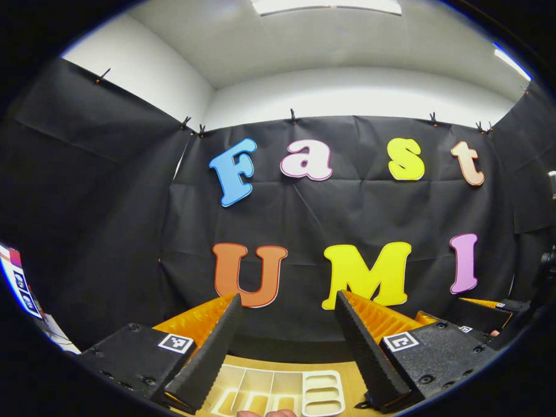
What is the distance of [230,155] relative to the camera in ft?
2.559

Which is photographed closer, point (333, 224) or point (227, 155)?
point (333, 224)

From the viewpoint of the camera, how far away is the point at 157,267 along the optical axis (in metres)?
0.690

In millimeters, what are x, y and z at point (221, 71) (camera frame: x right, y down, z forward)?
(-463, -1200, 1109)

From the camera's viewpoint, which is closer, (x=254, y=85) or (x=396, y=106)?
(x=396, y=106)

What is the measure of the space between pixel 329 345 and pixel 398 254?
44.9 cm

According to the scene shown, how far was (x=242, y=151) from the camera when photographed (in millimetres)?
785

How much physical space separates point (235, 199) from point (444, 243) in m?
0.815

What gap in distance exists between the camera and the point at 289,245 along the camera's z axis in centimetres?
64.0

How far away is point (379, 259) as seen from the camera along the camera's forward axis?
55.8 cm

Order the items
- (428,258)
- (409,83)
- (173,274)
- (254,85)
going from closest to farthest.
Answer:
1. (428,258)
2. (173,274)
3. (409,83)
4. (254,85)

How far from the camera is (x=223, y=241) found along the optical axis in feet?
2.265

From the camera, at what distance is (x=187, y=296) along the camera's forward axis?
2.136 ft

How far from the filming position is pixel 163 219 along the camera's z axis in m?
0.739

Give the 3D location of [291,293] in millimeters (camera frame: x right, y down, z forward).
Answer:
(40, 320, 594)

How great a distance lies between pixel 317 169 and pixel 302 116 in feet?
1.463

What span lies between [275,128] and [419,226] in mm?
755
